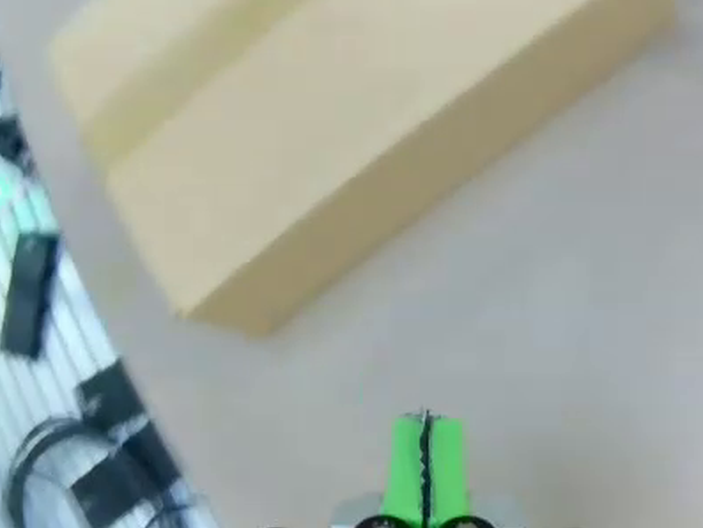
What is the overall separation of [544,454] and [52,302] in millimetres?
563

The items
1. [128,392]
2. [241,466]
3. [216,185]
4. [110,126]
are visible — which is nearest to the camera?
[216,185]

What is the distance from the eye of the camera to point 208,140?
34.1 cm

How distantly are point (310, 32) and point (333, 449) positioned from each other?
249mm

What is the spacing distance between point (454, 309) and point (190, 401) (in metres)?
0.193

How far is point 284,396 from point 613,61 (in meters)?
0.303

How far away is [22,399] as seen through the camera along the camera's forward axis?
0.670 m

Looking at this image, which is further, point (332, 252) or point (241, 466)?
point (241, 466)

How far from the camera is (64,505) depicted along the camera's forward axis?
623mm

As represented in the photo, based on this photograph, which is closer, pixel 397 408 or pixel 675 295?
pixel 675 295

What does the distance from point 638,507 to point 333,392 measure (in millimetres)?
200

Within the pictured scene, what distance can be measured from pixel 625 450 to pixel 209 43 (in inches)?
13.35

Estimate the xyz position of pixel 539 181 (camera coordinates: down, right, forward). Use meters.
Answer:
(-0.051, 0.116, 0.384)

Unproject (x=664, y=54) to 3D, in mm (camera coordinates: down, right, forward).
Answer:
(-140, 204, 373)

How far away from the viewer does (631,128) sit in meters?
0.371

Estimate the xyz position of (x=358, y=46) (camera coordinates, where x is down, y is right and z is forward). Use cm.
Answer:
(-11.3, 0.3, 32.3)

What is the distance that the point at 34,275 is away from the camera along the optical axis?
675 millimetres

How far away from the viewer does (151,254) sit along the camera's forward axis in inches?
13.30

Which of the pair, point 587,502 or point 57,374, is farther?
point 57,374

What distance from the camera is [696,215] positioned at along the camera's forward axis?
1.142 ft

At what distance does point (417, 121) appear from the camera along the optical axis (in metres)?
0.305

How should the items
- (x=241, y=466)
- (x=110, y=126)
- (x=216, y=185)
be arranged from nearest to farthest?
(x=216, y=185), (x=110, y=126), (x=241, y=466)

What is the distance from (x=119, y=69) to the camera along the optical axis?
37.8cm
